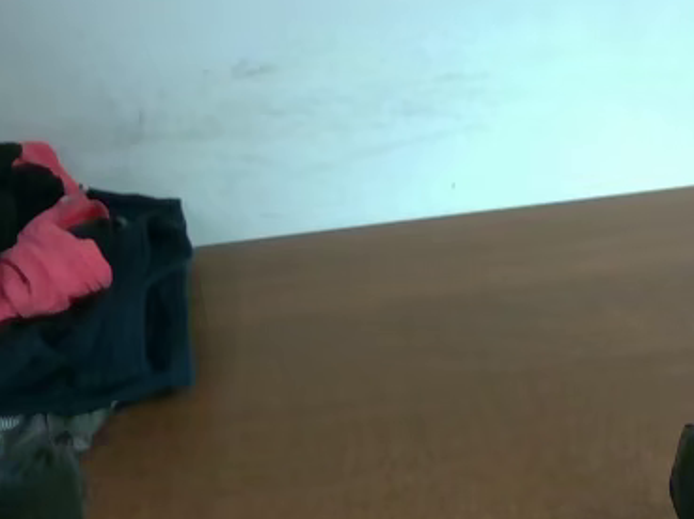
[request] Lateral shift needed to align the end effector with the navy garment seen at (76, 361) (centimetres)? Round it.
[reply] left by 19 centimetres
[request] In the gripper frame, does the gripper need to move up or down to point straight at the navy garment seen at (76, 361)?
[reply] down
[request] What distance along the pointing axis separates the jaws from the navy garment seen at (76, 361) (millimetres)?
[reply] 230 millimetres
